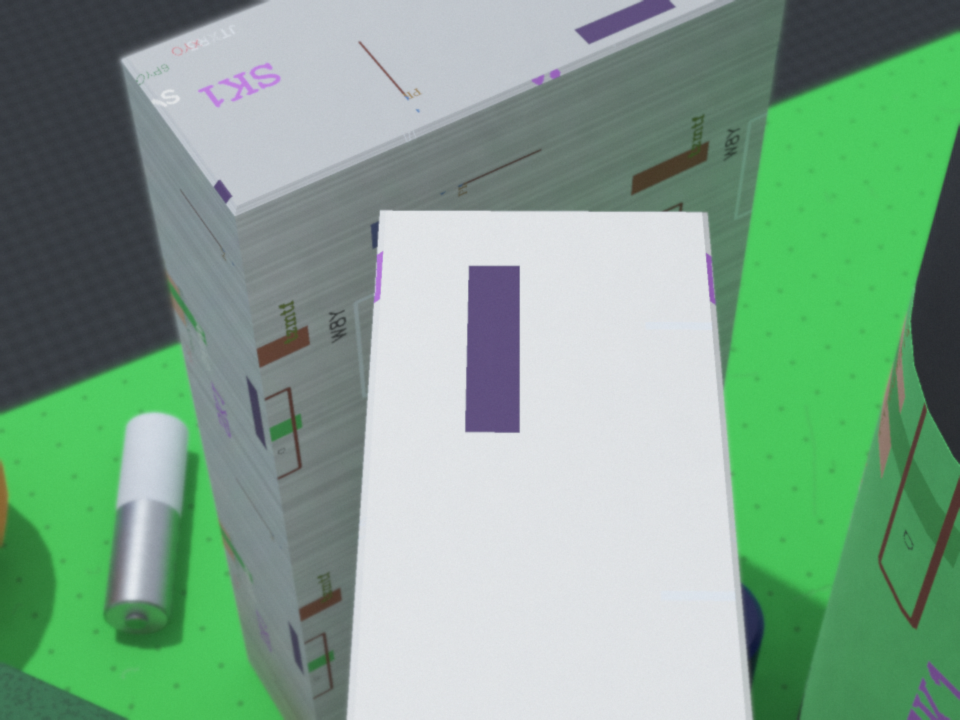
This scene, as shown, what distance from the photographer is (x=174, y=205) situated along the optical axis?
0.268 meters

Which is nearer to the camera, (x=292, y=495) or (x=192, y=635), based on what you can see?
(x=292, y=495)

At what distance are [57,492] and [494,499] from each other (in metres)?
0.243

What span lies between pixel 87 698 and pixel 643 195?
0.177 m

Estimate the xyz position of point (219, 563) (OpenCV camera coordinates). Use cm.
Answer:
(-5.8, 4.5, 40.8)

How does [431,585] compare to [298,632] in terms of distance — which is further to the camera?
[298,632]

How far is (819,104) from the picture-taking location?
1.637ft

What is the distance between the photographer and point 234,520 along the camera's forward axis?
33.5 cm

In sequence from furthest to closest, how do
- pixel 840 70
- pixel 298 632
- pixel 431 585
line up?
1. pixel 840 70
2. pixel 298 632
3. pixel 431 585

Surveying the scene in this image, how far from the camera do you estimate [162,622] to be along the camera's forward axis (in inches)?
15.44

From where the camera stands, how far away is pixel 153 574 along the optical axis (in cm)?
39.1

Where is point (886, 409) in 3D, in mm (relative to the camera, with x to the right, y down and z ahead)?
(58, 7, 263)

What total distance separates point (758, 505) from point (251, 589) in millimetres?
127

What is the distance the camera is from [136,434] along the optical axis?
1.357 feet

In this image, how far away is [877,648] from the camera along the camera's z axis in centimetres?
27.7

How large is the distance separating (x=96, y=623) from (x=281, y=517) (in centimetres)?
11.9

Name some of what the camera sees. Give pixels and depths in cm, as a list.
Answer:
- battery [146, 525]: 39.7 cm

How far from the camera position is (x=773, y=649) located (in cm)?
39.3
